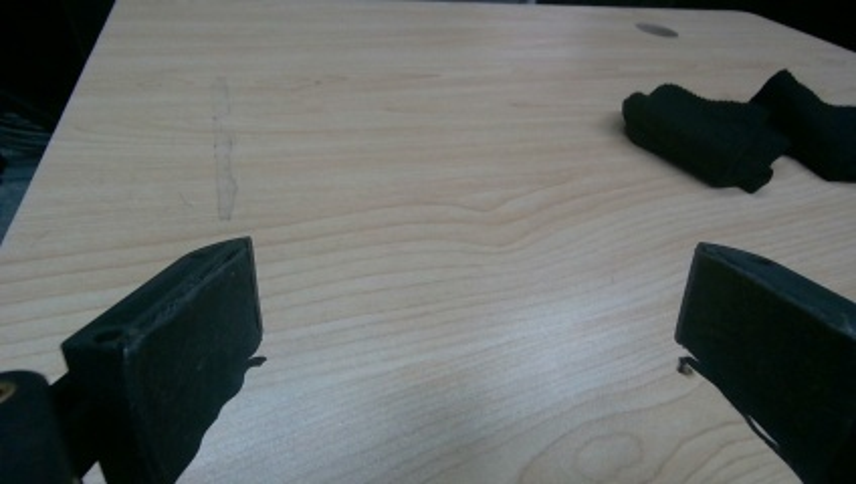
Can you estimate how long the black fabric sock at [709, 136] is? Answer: 0.095 m.
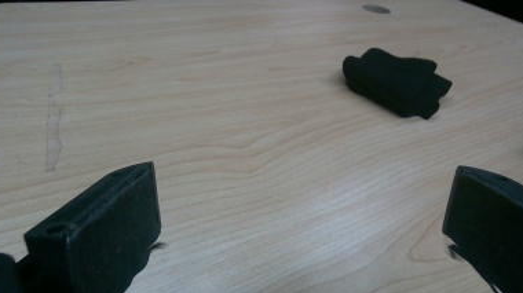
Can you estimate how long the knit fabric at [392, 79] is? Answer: 0.096 m.
